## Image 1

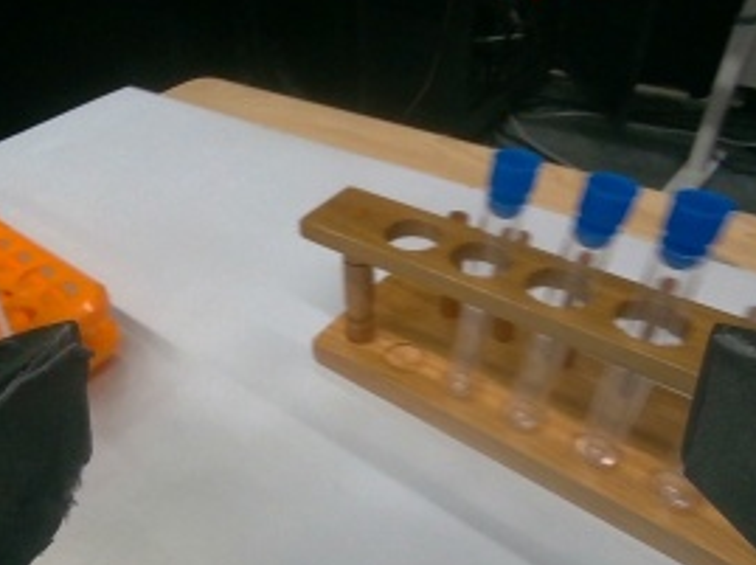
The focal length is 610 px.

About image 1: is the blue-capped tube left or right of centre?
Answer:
right
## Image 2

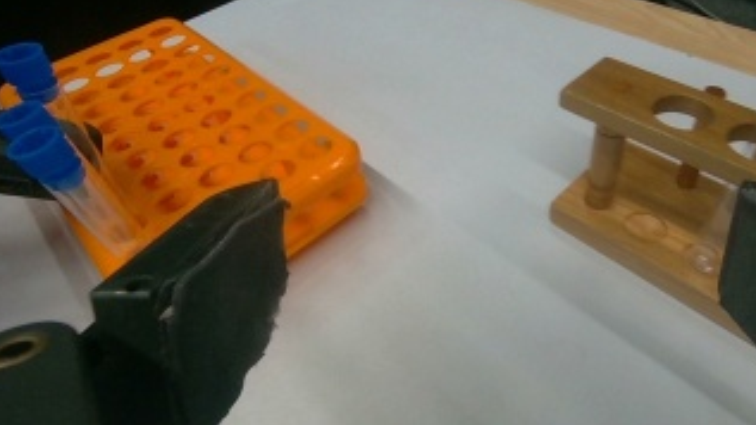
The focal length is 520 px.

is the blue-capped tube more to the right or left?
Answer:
left
